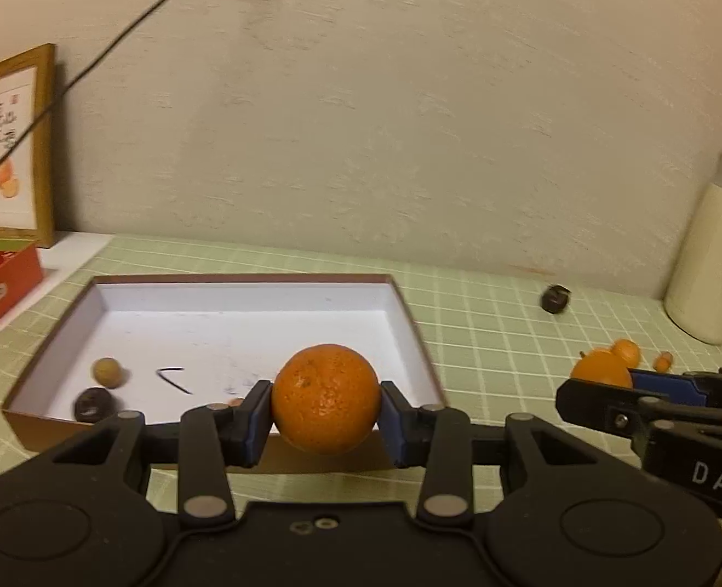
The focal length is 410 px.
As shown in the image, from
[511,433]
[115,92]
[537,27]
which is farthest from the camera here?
[115,92]

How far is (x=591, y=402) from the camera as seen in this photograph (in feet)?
0.47

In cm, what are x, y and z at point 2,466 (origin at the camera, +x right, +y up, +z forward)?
(-27.2, -13.5, 20.0)

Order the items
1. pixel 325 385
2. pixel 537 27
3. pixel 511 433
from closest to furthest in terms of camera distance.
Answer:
pixel 511 433 → pixel 325 385 → pixel 537 27

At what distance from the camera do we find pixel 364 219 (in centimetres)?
56.1

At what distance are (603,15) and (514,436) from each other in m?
0.58

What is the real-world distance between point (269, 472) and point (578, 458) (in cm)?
22.4

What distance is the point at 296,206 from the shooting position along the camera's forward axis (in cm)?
56.1

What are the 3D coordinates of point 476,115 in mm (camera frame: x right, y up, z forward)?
(153, 228, 479)

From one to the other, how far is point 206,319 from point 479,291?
1.085 ft

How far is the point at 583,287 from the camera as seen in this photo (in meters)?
0.56

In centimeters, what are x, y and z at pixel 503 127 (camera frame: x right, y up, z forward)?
(19.0, 21.6, 48.3)

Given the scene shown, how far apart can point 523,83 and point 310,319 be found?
0.40 m

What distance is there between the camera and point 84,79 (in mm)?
473

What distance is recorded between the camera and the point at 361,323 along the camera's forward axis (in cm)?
42.2

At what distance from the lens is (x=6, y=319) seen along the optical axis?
35.5 centimetres

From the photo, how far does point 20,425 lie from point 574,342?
54.2cm

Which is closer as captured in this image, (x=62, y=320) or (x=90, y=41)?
(x=62, y=320)

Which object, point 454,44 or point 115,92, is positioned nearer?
point 454,44

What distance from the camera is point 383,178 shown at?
0.53 metres

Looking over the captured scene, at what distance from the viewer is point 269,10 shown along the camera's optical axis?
429 millimetres

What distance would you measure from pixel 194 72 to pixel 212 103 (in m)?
0.06

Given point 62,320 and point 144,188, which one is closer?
point 62,320
